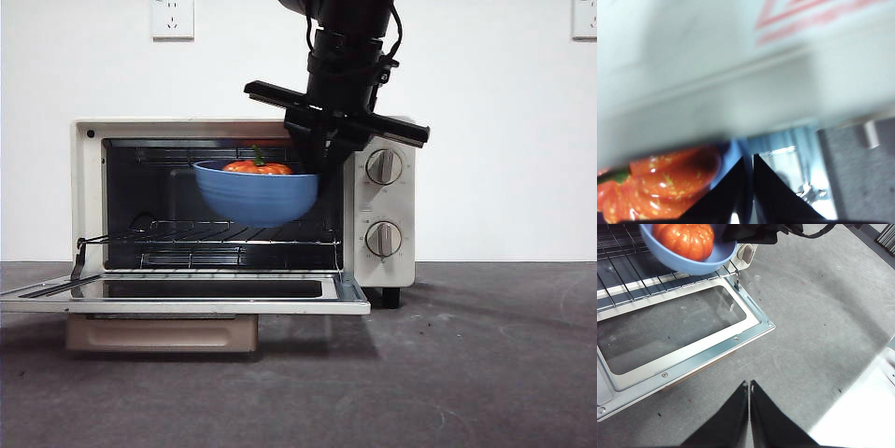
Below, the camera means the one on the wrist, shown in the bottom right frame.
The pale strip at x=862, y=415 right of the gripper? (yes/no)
Yes.
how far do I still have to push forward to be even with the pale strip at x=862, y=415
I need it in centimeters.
22.0
